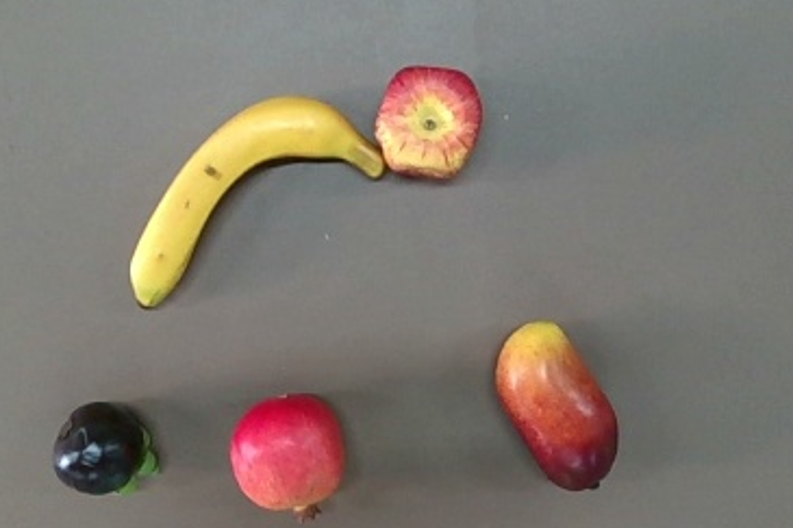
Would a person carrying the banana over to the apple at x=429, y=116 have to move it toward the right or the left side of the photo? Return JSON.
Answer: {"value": "right"}
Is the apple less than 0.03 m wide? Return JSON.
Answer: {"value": false}
